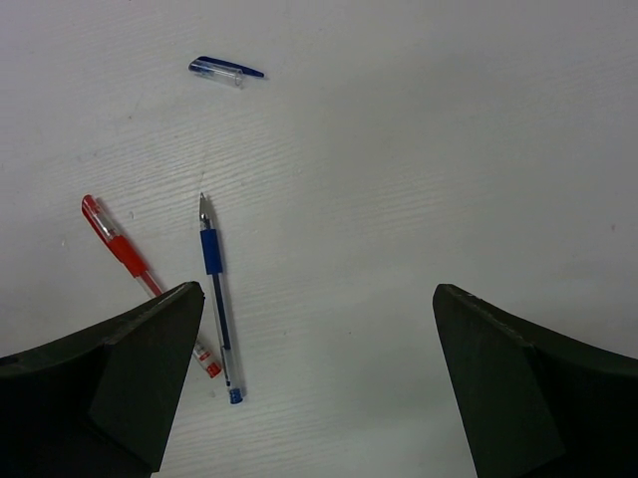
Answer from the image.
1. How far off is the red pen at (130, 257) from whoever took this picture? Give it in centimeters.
approximately 25.7 cm
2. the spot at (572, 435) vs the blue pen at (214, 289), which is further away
the blue pen at (214, 289)
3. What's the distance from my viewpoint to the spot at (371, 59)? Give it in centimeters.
approximately 25.1 cm
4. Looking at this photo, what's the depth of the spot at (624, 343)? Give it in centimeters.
approximately 22.9 cm
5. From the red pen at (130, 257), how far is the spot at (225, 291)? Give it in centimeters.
approximately 6.7 cm
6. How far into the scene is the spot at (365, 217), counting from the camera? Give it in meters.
approximately 0.248 m
